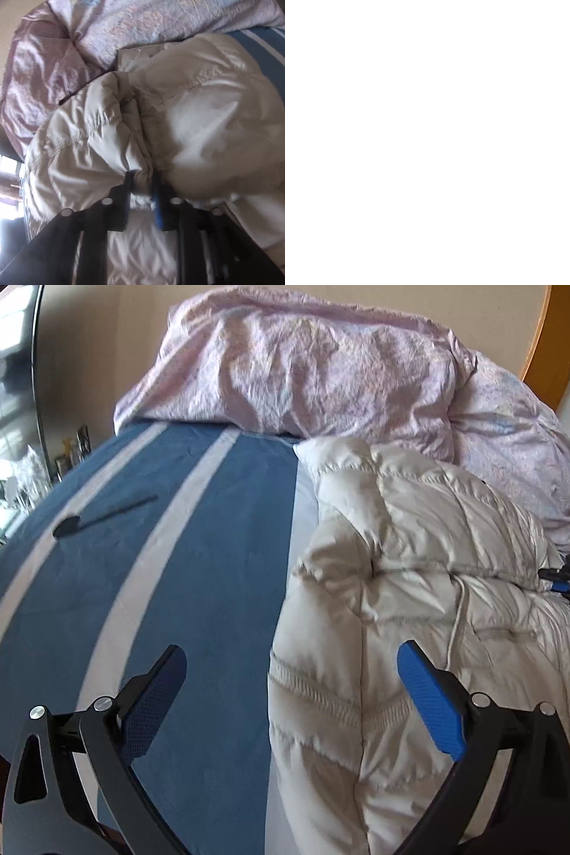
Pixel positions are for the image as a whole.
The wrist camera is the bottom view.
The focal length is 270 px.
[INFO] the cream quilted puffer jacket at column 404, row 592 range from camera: 0.19 meters.
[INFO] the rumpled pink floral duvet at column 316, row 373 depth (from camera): 0.35 meters.
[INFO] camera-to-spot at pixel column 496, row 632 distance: 0.17 meters.
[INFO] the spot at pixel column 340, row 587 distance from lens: 0.18 meters.
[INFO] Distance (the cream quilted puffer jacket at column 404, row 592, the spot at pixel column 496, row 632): 0.09 meters.
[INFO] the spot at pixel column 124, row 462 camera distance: 0.30 meters.
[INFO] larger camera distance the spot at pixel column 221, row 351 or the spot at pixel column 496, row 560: The spot at pixel column 221, row 351.
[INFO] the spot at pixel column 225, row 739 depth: 0.14 meters.
